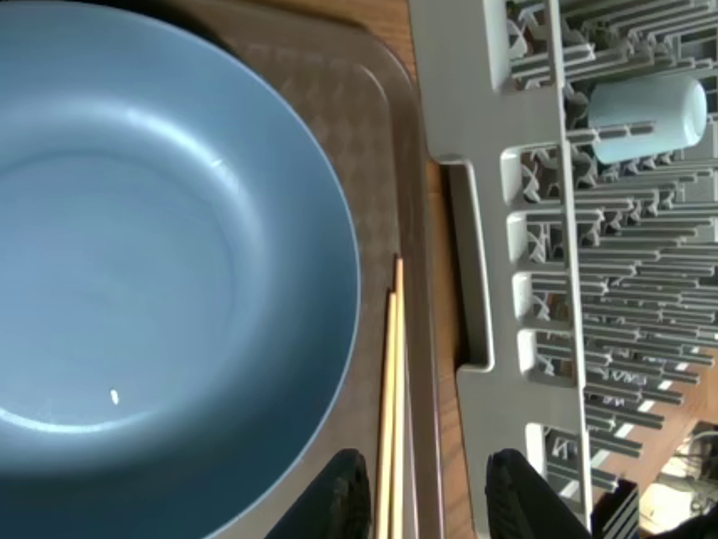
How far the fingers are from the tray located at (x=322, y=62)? 0.267 m
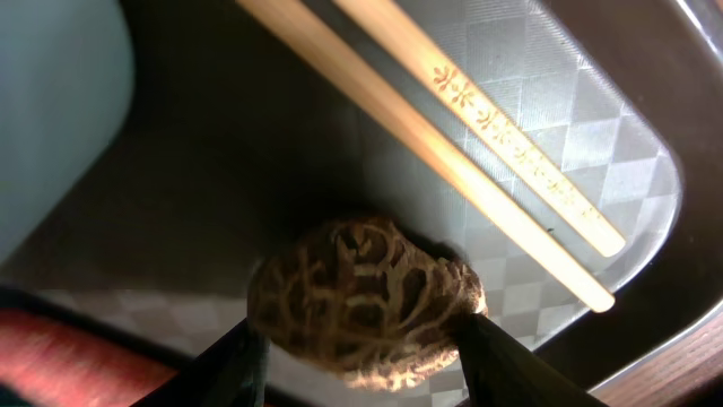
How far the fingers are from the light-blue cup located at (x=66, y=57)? 0.088 m
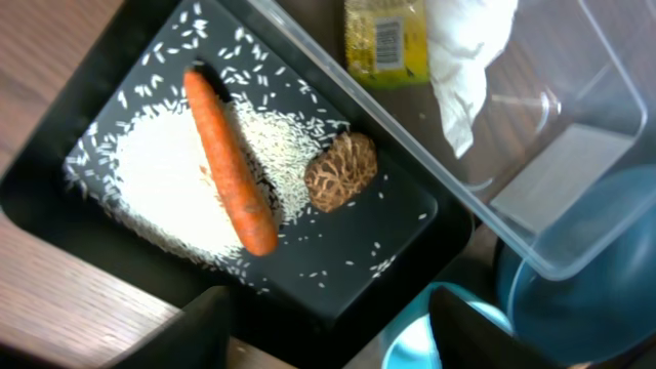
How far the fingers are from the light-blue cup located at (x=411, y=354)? 0.293 m
